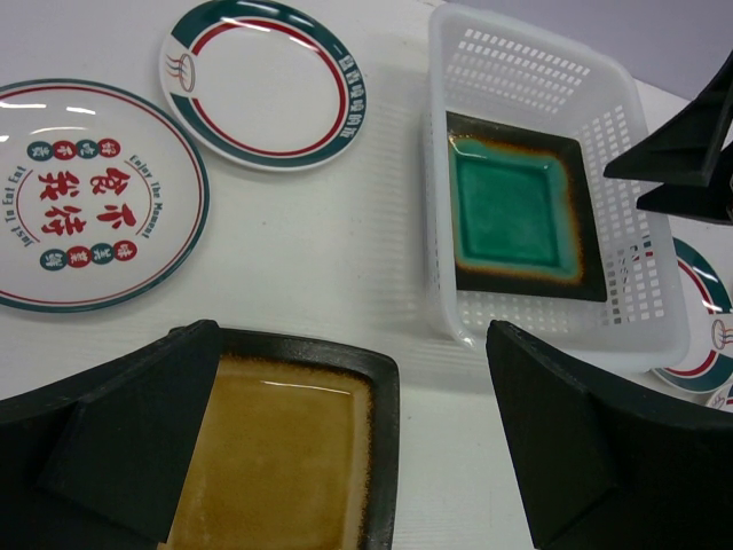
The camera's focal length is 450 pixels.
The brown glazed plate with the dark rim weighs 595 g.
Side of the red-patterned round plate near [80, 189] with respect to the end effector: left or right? left
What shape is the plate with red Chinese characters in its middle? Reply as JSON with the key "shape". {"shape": "round"}
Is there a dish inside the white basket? Yes, there is
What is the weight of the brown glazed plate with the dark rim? 595 g
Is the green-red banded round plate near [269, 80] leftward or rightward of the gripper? left
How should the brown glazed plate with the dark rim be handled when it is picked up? Grip the rim gently; avoid dropping it
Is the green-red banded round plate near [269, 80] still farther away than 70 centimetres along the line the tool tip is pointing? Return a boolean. false
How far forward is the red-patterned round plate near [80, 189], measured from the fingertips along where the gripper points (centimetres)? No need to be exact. 21 centimetres
